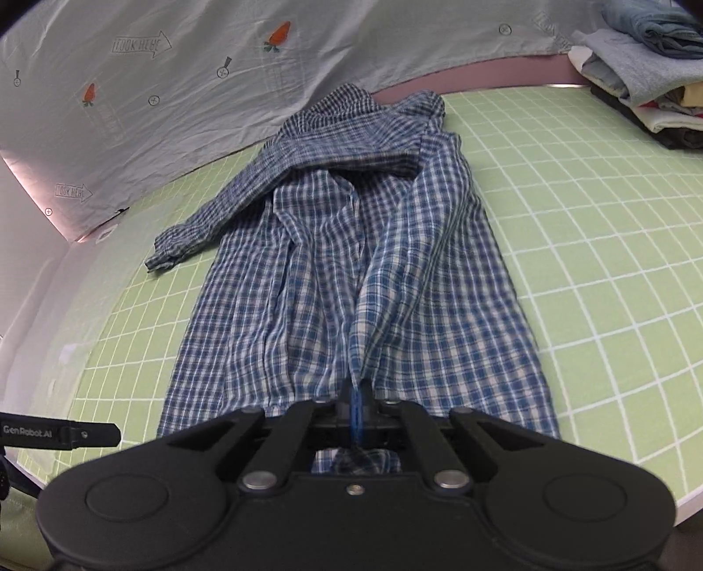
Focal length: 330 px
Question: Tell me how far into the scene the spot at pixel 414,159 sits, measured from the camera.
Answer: 32.1 centimeters.

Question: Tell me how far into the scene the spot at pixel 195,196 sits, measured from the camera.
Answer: 52.5 centimeters.

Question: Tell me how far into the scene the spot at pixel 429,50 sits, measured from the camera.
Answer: 46.3 centimeters.

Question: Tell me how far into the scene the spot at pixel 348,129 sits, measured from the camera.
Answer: 43.8 centimeters.

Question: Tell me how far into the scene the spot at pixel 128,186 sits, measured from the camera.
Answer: 65.7 centimeters.

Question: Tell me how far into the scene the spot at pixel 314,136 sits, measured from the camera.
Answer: 43.4 centimeters.

